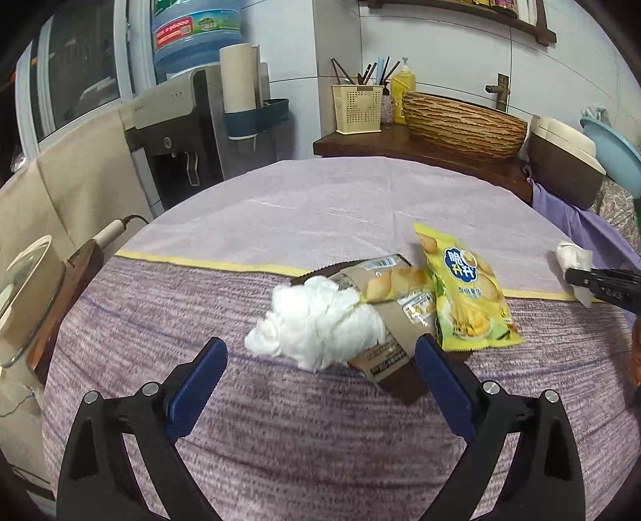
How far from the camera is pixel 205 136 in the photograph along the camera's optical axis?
462 mm

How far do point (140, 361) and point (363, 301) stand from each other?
19.2cm

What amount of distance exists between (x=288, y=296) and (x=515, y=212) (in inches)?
15.32

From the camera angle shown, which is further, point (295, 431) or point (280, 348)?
point (280, 348)

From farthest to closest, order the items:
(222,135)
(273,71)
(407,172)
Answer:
(273,71)
(222,135)
(407,172)

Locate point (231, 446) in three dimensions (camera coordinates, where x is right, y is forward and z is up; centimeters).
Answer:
(-5.7, 11.9, -11.3)

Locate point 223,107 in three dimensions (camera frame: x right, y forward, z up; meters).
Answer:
(-0.226, 0.446, 0.373)

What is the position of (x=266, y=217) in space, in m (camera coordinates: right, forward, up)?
(-0.069, 0.298, 0.064)

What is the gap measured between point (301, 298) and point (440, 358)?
9.2cm

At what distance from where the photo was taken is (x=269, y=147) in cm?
61.4

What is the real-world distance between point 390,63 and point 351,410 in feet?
3.397

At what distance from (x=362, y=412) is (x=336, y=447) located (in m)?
0.029

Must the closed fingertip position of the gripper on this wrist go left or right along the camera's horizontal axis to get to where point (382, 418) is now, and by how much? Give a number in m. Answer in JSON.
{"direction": "right", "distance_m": 0.039}

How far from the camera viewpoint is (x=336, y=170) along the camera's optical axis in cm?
39.6

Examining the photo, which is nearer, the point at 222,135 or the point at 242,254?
the point at 242,254

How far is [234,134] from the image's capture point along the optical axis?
487 mm

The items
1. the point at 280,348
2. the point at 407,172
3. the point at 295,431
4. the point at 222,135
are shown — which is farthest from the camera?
the point at 222,135

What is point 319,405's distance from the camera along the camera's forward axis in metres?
0.142

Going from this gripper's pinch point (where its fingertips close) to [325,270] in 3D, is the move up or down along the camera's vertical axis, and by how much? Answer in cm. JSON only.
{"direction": "up", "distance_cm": 3.4}

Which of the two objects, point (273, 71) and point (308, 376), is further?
point (273, 71)

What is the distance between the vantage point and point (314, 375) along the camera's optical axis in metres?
0.158

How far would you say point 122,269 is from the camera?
24.3 cm

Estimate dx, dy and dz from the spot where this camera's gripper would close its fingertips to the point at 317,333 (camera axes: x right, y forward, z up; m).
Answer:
(-0.002, 0.014, -0.004)

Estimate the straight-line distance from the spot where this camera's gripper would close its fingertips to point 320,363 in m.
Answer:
0.030

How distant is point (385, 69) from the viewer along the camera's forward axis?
665mm

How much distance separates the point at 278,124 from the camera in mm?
550

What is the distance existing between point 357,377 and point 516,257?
9.73 inches
